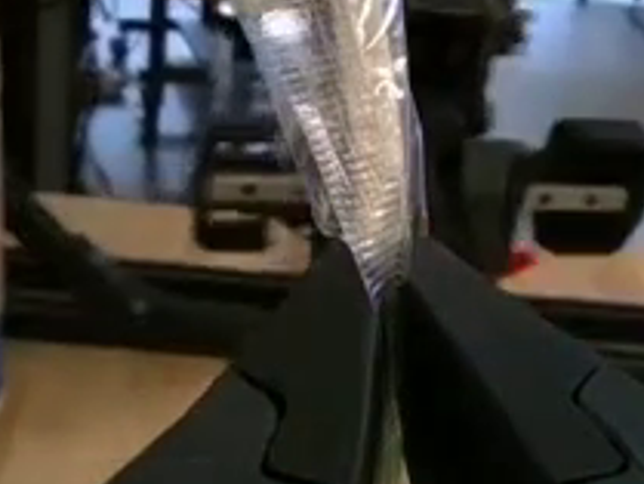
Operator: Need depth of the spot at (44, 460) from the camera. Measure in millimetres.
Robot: 514 mm
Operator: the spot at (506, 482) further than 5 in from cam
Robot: no
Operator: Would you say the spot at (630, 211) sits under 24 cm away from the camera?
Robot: no
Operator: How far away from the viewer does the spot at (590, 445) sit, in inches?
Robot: 2.6 in
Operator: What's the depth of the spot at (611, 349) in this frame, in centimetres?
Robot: 61.9 cm
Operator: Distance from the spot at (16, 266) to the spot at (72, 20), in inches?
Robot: 42.0 in
